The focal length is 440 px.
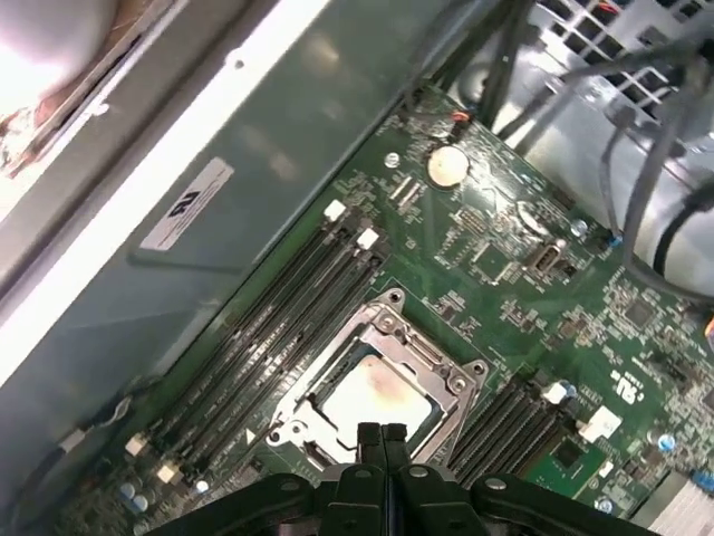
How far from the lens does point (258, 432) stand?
0.225m

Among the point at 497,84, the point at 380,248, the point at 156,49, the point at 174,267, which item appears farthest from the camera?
the point at 497,84

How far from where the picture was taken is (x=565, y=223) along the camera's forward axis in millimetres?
224

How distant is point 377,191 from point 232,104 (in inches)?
5.98

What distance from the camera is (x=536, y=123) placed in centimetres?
24.0

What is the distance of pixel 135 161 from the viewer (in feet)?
0.254

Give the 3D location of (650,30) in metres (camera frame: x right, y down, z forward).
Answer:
(0.128, -0.105, 0.189)

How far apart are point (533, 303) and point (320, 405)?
0.390ft

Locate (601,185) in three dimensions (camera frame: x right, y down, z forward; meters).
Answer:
(0.134, -0.047, 0.238)

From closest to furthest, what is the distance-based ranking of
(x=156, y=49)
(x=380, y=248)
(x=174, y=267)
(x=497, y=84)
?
(x=156, y=49)
(x=174, y=267)
(x=380, y=248)
(x=497, y=84)

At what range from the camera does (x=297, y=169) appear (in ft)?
0.573

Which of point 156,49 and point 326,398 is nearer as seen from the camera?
point 156,49

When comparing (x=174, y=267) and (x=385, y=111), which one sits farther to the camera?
(x=385, y=111)

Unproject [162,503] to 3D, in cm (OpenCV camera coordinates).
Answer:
(-9.8, 11.8, 22.5)

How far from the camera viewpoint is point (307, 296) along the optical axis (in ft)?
0.735

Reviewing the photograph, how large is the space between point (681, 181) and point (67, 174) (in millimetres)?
277

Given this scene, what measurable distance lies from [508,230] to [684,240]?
0.330ft

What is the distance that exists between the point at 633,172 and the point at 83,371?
271mm

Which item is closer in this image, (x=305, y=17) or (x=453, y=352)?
(x=305, y=17)

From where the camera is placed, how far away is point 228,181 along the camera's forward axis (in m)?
0.126

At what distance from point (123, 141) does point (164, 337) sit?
13.5 cm

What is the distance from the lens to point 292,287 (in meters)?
0.224

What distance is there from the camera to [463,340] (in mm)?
224
